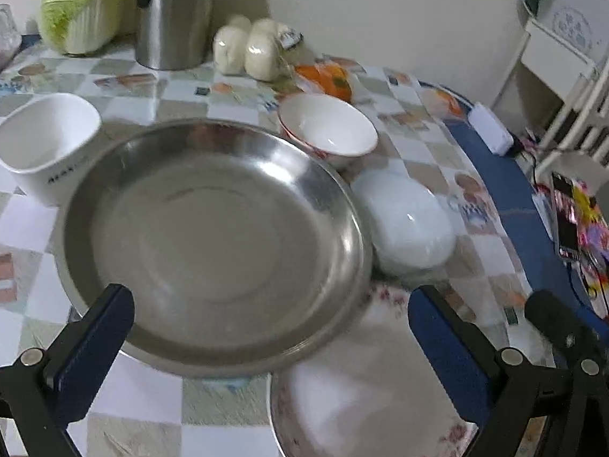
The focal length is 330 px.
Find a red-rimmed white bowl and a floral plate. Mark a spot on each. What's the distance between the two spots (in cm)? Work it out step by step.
Red-rimmed white bowl: pixel (322, 123), depth ≈ 39.1 cm
Floral plate: pixel (366, 423), depth ≈ 19.1 cm
Offset across the image ≈ 25.5 cm
Depth offset = 39.1 - 19.1 = 20.0 cm
Total distance = √(offset across the image² + depth offset²) = √(25.5² + 20.0²) = 32.4 cm
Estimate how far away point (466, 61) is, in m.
0.627
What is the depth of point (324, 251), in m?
0.263
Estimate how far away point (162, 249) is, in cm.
24.2
